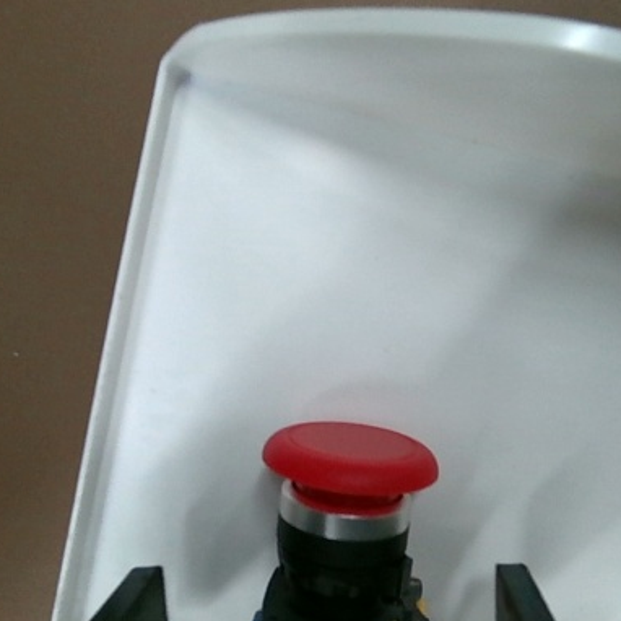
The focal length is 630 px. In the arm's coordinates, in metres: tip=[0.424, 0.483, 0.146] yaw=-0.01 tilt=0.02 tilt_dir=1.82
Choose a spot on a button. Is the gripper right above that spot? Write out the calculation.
Button: at (347, 521)
Going straight down, the gripper lands at: (329, 582)
Gap right in the picture ≈ 0.006 m
Gap up in the picture ≈ 0.027 m
Picture right, in the arm's axes = (cos(yaw), sin(yaw)) = (cos(-0.01), sin(-0.01)) = (1.000, -0.010)
Picture up, in the arm's axes = (-sin(yaw), cos(yaw)) = (0.010, 1.000)
Move = gap right · picture right + gap up · picture up = 0.006 · (1.000, -0.010) + 0.027 · (0.010, 1.000) = (0.006, 0.027) m
Goal = tip + move = (0.424, 0.483) + (0.006, 0.027) = (0.430, 0.510) m
Distance to move = √(0.006² + 0.027²) = 0.028 m
Lined up (within 0.02 m)? 0.028 ≥ 0.02, so no
